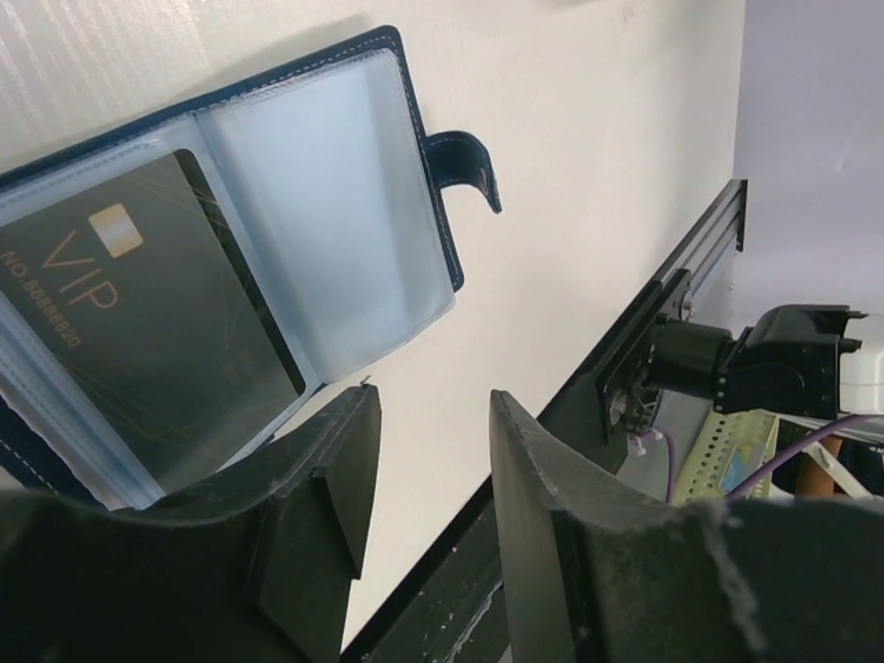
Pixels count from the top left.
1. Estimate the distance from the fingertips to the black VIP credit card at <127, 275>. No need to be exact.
8cm
